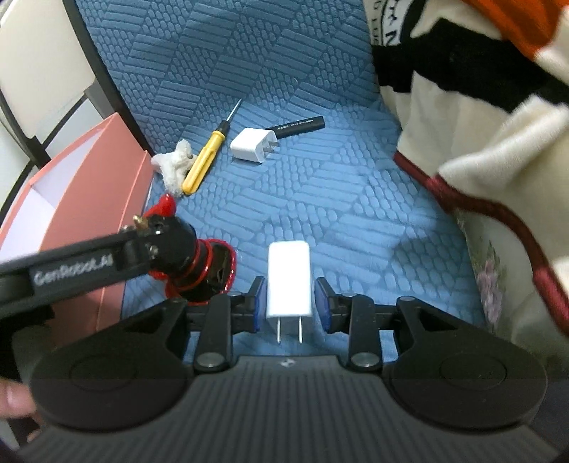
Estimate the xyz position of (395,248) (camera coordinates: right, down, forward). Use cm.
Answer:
(9.0, 2.4, 20.5)

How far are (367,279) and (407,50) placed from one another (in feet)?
0.723

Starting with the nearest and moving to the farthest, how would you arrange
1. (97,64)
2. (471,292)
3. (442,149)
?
1. (471,292)
2. (442,149)
3. (97,64)

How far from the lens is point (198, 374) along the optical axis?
0.175 feet

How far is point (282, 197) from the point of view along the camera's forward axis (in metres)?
0.274

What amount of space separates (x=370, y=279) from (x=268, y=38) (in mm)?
297

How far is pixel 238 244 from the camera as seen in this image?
0.251 metres

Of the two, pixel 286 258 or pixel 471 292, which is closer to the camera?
pixel 286 258

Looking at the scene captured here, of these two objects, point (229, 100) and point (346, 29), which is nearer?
point (346, 29)

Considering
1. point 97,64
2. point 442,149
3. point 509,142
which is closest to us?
point 509,142

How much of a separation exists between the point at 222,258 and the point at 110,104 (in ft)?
1.016

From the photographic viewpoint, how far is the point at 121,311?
24.0 centimetres

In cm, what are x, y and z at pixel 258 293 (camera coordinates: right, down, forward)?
(-1.3, 3.2, 11.1)

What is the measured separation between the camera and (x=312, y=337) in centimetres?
18.0

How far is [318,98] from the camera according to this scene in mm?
336

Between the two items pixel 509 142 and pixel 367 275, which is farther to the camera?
pixel 367 275

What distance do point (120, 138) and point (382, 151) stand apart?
0.345m

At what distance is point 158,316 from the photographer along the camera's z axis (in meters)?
0.075

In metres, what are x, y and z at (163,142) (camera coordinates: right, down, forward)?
(-0.188, -0.116, 0.359)

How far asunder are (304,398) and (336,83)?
13.91 inches

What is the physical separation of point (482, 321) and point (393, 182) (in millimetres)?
155

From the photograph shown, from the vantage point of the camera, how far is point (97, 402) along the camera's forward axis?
3.4 centimetres

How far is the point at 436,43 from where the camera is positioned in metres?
0.153
